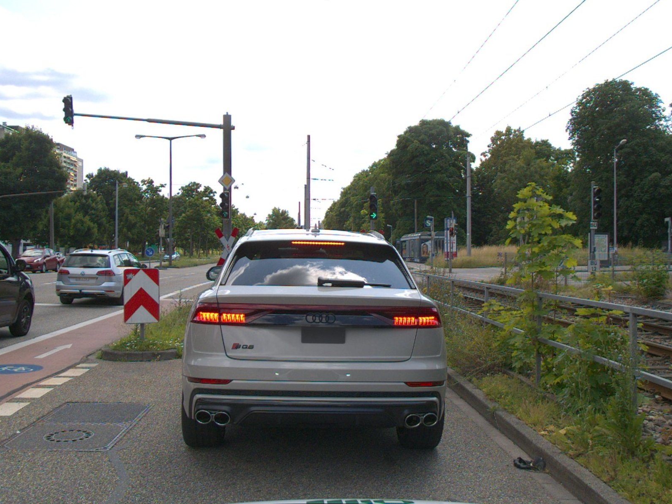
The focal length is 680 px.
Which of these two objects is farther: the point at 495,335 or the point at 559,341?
the point at 495,335

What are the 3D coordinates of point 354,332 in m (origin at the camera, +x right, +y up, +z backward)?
(0.12, -0.51, -4.50)

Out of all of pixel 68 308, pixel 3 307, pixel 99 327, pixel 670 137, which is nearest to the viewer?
pixel 3 307

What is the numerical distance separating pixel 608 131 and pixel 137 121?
193 feet

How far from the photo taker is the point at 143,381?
7707 millimetres

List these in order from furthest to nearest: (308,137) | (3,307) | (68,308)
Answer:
(308,137) > (68,308) > (3,307)

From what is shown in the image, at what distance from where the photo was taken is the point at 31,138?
5850 cm

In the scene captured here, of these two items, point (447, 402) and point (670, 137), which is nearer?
point (447, 402)

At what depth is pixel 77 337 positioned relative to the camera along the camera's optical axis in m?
11.7

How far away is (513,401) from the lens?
20.7 feet

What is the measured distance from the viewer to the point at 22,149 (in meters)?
60.8

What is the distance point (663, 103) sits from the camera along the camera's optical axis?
72394 millimetres

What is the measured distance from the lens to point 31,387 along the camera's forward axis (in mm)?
7293

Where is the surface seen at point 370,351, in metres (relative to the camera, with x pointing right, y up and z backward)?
(0.23, -0.63, -4.52)

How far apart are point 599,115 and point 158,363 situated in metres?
70.9

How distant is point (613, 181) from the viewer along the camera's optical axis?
225 ft

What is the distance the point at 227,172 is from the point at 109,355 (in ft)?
43.4

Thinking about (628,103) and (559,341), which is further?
(628,103)

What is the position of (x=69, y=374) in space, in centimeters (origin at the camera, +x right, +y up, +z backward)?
(-359, -157, -908)

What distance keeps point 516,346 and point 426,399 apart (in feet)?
12.1

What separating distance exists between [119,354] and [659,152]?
67.8 m

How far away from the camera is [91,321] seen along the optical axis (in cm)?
1428

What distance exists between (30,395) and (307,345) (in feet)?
12.6
